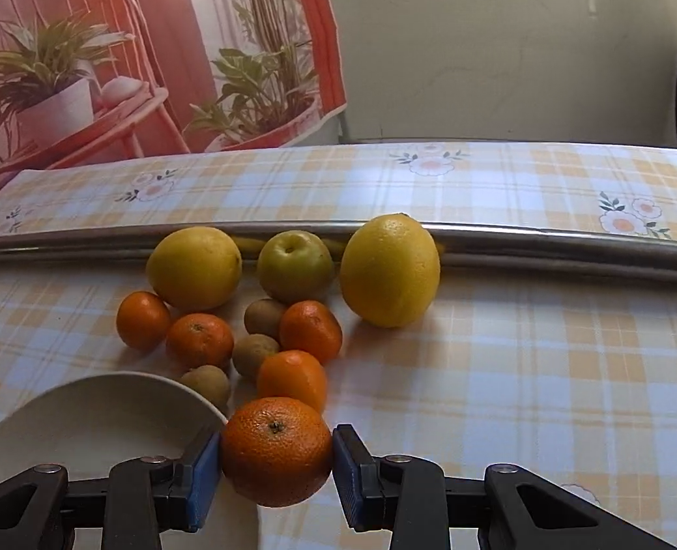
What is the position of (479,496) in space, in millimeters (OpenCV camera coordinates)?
(28, 42, 84)

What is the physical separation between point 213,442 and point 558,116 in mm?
1457

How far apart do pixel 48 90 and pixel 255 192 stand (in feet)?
1.756

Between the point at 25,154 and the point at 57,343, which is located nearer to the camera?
the point at 57,343

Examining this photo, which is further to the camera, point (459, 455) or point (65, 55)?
point (65, 55)

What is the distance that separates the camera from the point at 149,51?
79.9cm

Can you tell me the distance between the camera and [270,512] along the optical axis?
0.209 metres

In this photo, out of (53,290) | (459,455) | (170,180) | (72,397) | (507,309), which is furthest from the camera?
(170,180)

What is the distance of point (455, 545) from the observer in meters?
0.181

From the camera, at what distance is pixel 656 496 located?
0.180 m

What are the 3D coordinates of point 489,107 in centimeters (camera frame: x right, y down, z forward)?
(44.9, -49.4, 132.3)

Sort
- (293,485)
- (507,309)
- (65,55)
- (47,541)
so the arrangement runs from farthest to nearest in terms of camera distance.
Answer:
(65,55) → (507,309) → (293,485) → (47,541)

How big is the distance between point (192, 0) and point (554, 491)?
994mm

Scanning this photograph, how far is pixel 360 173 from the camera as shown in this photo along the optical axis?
0.422 metres

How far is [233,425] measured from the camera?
0.130 metres

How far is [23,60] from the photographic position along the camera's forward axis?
619mm

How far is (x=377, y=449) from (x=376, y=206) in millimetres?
206

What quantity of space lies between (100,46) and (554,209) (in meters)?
0.769

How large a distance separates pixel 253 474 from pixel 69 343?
0.850ft

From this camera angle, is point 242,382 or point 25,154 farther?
point 25,154

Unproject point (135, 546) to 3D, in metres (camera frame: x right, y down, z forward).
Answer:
(-0.029, 0.040, 0.059)

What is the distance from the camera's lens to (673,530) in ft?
0.542

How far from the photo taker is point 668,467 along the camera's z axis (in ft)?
0.619
